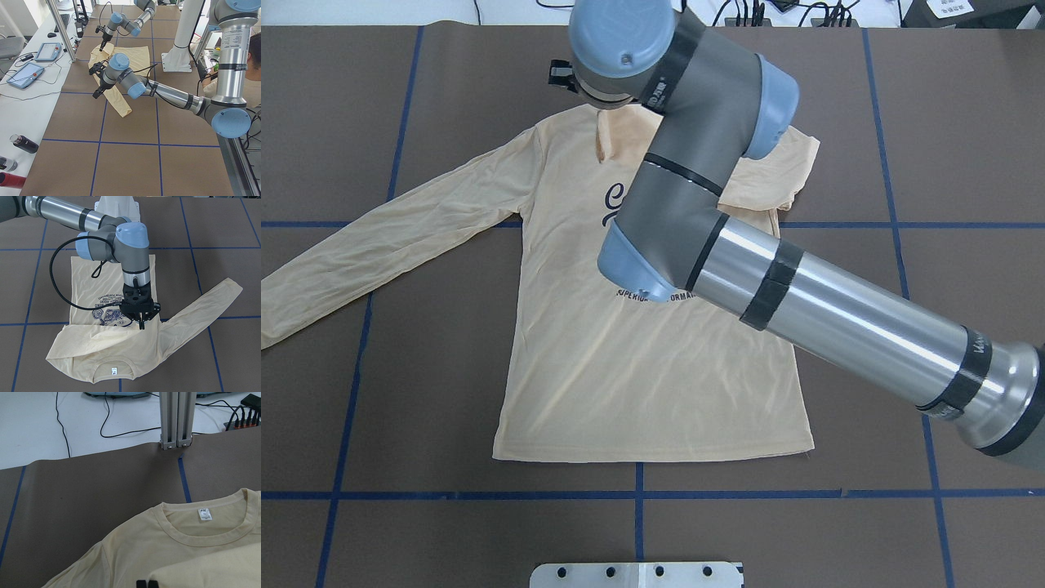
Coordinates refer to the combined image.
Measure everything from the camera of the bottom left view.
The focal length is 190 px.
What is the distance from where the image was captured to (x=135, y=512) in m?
0.384

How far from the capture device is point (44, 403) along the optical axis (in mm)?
818

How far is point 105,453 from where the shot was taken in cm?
47.4

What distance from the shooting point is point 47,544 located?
0.385 m

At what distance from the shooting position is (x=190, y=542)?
0.335 metres

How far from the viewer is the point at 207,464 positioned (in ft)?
1.331

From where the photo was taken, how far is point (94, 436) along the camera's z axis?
664 mm

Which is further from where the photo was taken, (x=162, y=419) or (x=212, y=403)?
(x=212, y=403)

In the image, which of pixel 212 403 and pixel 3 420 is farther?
pixel 3 420

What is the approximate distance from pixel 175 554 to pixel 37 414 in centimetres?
77.9

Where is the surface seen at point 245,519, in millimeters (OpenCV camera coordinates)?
(205, 53, 337)

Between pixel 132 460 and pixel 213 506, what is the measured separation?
205 millimetres

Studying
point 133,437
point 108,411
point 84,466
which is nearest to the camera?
point 84,466

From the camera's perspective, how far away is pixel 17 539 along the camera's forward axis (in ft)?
1.323

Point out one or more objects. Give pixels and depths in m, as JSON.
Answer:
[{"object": "aluminium post", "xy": [176, 418], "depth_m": 0.368}, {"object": "white neck label", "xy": [204, 513], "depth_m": 0.354}]

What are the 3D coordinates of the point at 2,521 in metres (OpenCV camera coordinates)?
(-0.295, 0.072, 0.433)

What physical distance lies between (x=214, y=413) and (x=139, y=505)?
434 mm

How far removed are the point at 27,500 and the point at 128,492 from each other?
245mm
